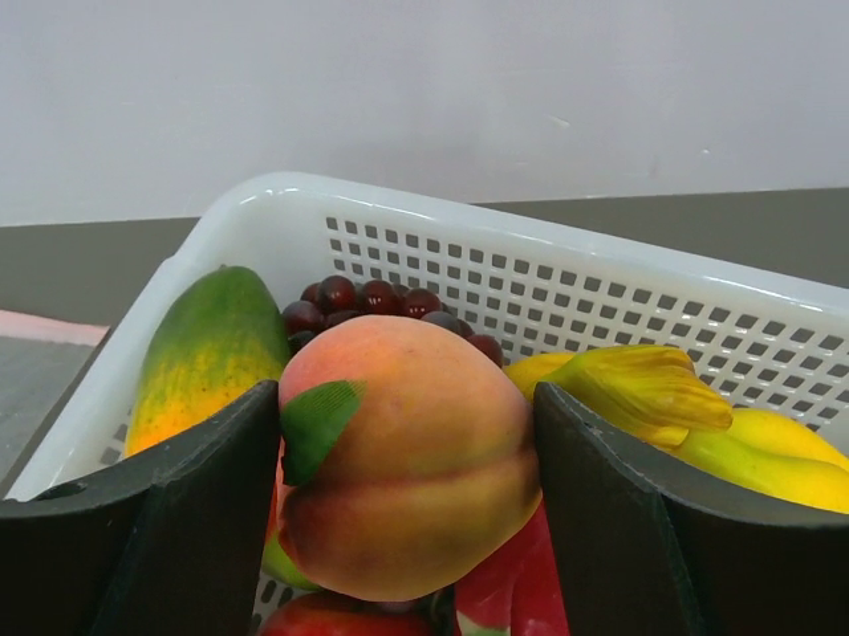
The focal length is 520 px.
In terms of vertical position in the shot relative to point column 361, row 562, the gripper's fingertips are further up.
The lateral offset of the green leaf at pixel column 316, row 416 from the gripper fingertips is 2 cm left.
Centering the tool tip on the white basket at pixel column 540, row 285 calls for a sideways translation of 6 cm right.
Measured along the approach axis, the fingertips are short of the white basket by 8 cm.
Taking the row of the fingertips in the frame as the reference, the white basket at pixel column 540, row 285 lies above it.
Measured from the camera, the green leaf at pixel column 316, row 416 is 11 cm away.
